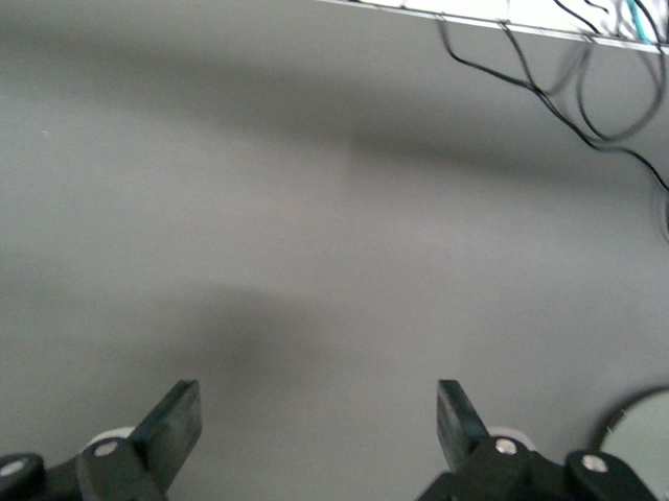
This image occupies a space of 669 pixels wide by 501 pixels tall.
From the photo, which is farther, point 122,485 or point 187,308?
point 187,308

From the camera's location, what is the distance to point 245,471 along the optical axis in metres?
0.59

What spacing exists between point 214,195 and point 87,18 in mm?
319

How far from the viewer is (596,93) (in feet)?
1.75

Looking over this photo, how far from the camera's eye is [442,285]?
0.56 m

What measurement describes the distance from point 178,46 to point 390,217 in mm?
388

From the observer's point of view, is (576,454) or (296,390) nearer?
(576,454)

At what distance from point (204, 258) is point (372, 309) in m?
0.25

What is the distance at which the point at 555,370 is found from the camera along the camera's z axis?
55.3cm

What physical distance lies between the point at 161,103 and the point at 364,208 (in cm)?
32.7

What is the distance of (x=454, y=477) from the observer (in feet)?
0.29

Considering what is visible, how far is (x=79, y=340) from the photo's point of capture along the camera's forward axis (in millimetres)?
597

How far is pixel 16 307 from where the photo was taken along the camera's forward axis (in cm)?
60.3

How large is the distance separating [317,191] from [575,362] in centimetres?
42.7

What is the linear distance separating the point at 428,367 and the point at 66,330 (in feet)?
1.75

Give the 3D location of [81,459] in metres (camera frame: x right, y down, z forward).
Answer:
(-0.065, 0.053, 0.102)

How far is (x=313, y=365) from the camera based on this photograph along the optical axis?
22.63 inches

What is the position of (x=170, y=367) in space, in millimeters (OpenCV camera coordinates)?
(-243, 170, 589)

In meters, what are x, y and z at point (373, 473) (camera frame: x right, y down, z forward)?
(0.052, 0.318, 0.576)

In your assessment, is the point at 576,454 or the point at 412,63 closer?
the point at 576,454

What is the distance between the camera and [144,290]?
587mm
